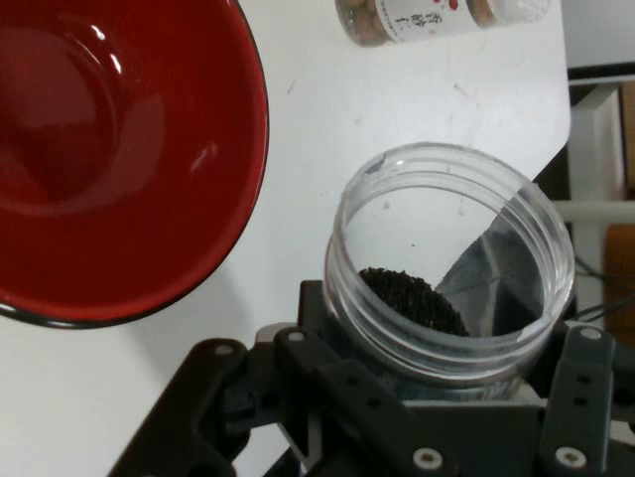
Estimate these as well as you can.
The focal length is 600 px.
The red bowl at pixel 109,169 is at a depth of 27.7 cm.
From where the picture was taken, the point at 277,369 is about 14.3 cm away.
From the red bowl at pixel 109,169 to the point at 277,369 it is 17.1 cm.
The camera is separated from the point at 36,87 by 25.1 cm.
The point at 163,239 sits 26.4 cm from the camera.
The estimated depth of the point at 36,69 from the camera is 25.0 cm.
Measured from the camera, the farther of the point at 571,241 and the point at 22,404 is the point at 571,241.
The distance between the camera and the point at 461,100 comes out to 52.9 cm.
